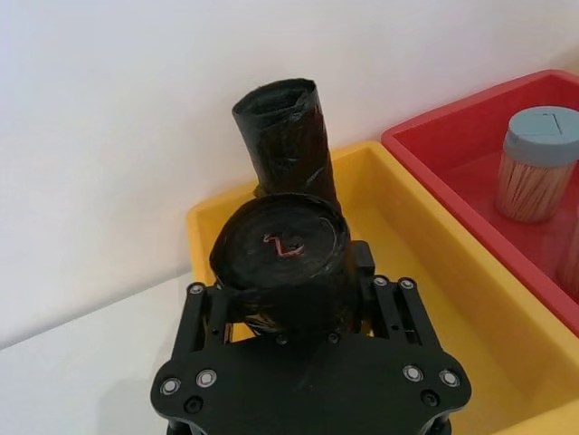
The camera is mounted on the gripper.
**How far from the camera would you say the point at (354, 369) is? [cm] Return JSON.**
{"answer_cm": 10.8}

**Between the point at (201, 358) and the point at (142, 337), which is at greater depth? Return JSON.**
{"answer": "point at (142, 337)"}

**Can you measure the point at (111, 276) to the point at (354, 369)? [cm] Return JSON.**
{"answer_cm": 29.4}

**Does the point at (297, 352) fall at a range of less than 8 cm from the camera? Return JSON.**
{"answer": false}

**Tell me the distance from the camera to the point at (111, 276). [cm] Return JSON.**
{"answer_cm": 33.4}

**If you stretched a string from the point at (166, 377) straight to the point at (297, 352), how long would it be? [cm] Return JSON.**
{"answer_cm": 4.1}

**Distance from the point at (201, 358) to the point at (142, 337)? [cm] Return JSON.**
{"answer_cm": 22.8}

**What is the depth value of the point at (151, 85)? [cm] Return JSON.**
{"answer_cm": 23.9}

